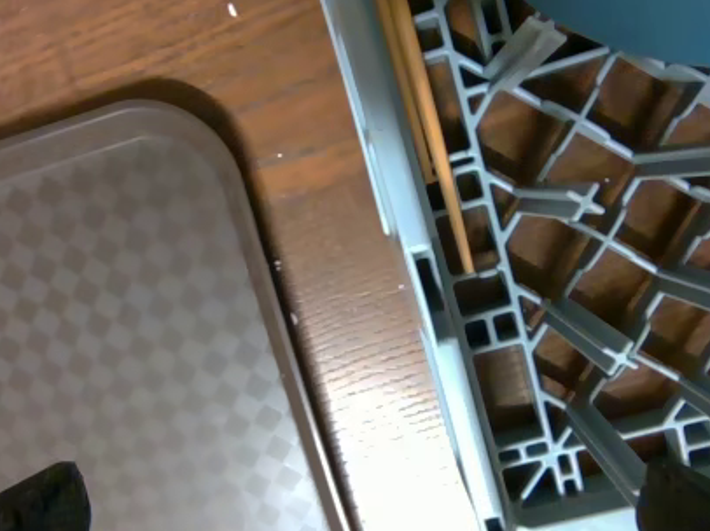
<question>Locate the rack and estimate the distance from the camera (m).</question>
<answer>column 705, row 304, 0.234 m</answer>
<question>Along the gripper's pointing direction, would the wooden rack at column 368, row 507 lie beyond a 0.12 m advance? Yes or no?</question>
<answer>No wooden rack in this image</answer>
